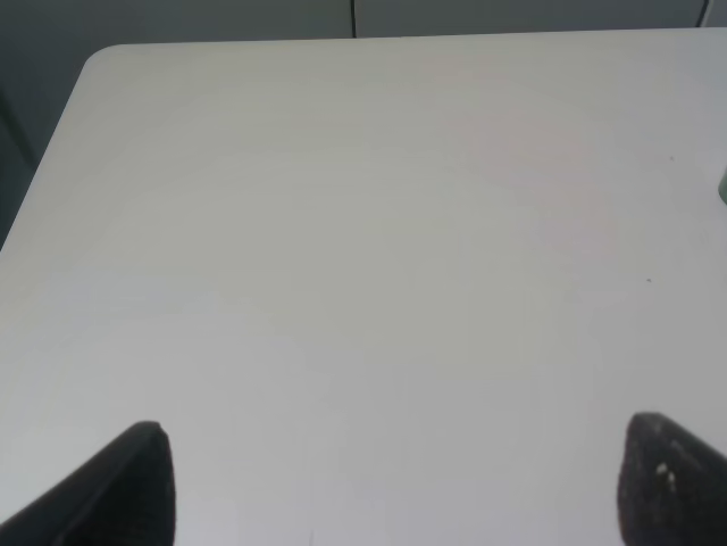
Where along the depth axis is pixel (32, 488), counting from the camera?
36.9 cm.

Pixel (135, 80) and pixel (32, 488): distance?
38.5 cm.

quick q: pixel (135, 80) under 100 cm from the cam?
Yes.

